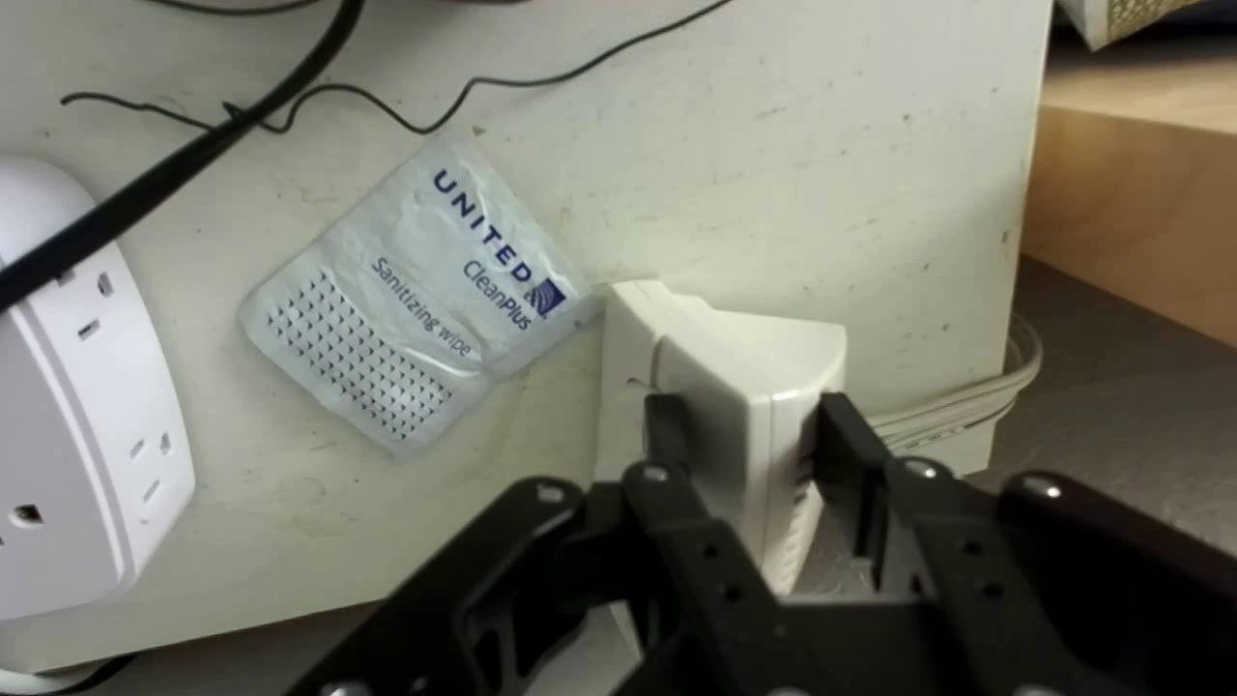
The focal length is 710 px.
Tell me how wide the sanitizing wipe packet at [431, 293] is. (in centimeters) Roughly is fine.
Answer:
About 8 cm across.
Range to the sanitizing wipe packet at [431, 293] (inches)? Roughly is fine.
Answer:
Roughly 7 in.
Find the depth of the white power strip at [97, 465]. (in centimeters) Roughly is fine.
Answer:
16 cm from the camera.
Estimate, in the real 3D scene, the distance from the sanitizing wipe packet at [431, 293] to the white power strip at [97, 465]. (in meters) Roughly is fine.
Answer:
Approximately 0.08 m.
